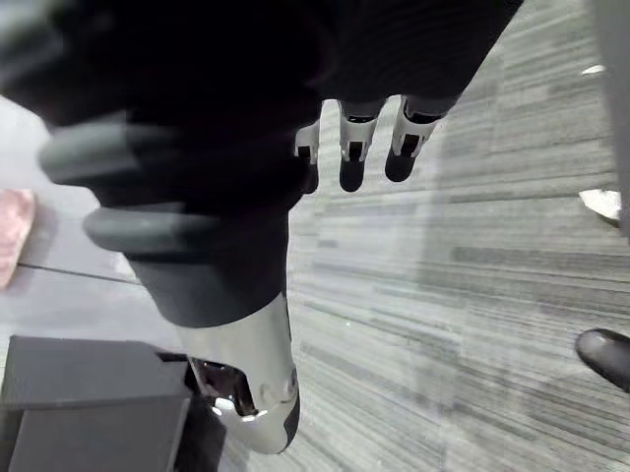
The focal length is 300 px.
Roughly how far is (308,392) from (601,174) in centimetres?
78.6

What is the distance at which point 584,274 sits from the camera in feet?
1.588

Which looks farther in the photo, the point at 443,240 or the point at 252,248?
the point at 443,240

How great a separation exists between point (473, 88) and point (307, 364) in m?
0.817

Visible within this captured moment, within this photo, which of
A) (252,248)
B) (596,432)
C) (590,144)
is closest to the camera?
(252,248)

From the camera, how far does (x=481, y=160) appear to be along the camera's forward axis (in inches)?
25.19

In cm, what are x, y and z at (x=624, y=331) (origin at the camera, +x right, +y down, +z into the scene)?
(47.6, 12.7, 43.5)

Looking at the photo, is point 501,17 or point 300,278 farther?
point 300,278

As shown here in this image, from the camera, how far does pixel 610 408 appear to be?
0.413m

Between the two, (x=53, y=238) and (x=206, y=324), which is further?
(x=53, y=238)

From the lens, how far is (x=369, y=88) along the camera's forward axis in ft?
0.238

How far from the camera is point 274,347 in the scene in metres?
0.068

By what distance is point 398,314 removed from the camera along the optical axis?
0.692m

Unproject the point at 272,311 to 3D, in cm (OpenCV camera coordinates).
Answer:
(-0.8, 1.4, 6.5)

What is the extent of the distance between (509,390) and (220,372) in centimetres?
61.6

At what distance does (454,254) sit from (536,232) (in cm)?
14.7

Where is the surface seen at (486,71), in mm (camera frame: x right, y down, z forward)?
(413, -406, 682)

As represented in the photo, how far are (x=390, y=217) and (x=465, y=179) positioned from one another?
0.192 m

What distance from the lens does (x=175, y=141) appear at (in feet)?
0.155

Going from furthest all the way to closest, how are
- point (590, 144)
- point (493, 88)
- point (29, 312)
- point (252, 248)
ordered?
point (29, 312)
point (493, 88)
point (590, 144)
point (252, 248)

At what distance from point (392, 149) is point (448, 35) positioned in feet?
0.316

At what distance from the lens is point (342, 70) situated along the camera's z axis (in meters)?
0.064

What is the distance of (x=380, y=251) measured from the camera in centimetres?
77.1
